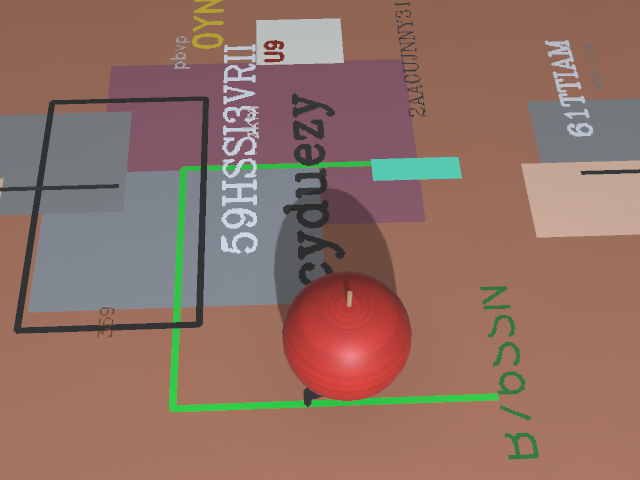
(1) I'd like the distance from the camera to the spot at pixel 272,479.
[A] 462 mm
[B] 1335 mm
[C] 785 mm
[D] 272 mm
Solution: A
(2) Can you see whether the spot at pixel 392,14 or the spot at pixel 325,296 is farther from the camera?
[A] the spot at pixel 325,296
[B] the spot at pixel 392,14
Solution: B
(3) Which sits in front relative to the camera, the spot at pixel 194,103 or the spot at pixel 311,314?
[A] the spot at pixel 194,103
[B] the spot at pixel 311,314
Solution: B
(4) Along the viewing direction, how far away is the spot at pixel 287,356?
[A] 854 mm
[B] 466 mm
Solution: B
